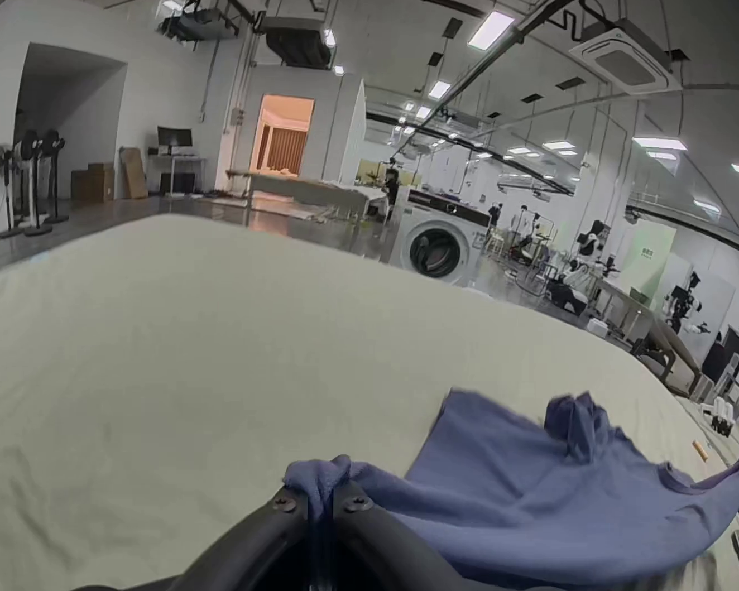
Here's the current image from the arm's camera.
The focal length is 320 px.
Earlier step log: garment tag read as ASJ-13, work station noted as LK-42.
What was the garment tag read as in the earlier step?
ASJ-13
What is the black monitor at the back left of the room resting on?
The black monitor is on a small desk.
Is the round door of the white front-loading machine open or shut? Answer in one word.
Shut
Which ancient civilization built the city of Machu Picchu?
The Inca
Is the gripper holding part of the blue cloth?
Yes, the gripper has part of the blue cloth between its jaws.
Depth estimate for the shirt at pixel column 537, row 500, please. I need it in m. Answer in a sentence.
The depth at the shirt at pixel column 537, row 500 is 0.190 m.
